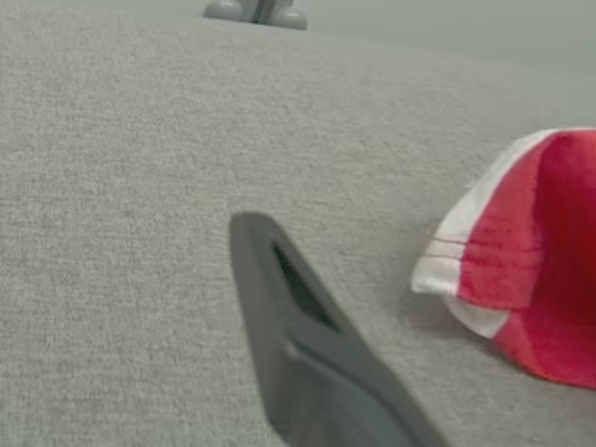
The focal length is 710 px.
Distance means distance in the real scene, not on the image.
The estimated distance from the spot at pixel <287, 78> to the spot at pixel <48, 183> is 15.5cm.
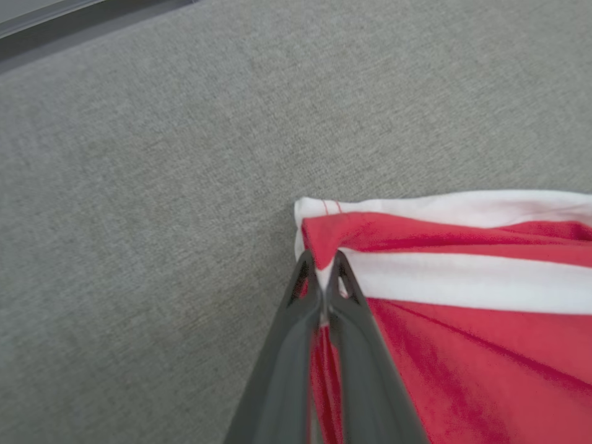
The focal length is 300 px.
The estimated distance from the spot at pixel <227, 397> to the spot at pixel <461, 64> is 18.4cm.
